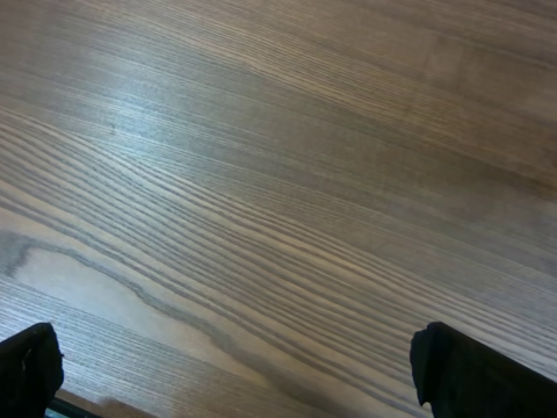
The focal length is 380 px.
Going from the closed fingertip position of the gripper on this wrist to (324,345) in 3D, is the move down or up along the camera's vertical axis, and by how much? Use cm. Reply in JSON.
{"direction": "down", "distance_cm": 9.0}

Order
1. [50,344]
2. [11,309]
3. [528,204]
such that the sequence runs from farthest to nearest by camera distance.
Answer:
1. [528,204]
2. [11,309]
3. [50,344]

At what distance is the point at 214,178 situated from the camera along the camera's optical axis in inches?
13.98

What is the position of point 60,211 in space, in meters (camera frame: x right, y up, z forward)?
(-0.210, -0.003, 0.345)

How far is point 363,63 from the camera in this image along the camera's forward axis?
374mm

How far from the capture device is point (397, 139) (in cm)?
36.8

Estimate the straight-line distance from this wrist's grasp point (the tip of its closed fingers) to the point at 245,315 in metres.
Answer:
0.26

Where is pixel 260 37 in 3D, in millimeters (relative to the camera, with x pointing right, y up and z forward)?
(-19, 169, 370)

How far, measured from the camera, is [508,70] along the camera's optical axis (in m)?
0.38

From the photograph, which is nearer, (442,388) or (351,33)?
(442,388)

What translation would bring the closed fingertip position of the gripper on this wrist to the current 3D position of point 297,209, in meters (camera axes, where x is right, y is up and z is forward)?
(0.027, 0.033, 0.262)

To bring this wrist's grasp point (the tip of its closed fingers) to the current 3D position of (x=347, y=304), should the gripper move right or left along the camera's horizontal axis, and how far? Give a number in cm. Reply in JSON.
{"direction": "right", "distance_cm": 7.2}

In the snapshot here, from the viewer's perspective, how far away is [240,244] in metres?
0.35

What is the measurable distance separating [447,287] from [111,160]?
33.5 cm

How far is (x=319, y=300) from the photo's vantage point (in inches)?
13.78

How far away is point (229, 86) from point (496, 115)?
0.26 m

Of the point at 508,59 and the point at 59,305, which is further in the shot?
the point at 508,59

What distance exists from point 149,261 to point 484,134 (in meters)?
0.34

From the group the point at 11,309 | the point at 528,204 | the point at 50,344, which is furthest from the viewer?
the point at 528,204

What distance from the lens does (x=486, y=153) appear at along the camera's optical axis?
37.1cm

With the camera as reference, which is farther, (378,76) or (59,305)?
(378,76)

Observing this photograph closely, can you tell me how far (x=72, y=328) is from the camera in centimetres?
33.5

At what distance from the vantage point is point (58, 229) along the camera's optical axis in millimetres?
343

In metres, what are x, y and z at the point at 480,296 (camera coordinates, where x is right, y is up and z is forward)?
(0.182, -0.079, 0.358)

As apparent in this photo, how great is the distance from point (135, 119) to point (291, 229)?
18.5 centimetres

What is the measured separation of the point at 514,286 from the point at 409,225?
0.354 ft

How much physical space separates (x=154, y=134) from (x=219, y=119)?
6.5cm
